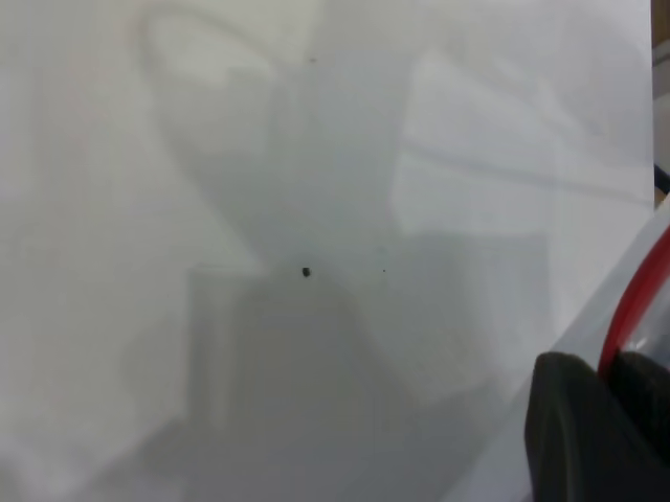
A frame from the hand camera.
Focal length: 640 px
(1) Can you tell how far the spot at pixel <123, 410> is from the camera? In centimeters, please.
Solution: 23.2 centimeters
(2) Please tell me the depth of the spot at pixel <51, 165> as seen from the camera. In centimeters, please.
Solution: 24.1 centimeters
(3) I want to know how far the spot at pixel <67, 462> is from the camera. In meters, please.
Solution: 0.217 meters
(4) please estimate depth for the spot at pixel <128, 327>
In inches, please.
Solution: 9.5 inches
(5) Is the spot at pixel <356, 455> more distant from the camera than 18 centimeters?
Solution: yes
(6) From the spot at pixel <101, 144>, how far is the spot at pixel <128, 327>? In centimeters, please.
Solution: 7.4 centimeters
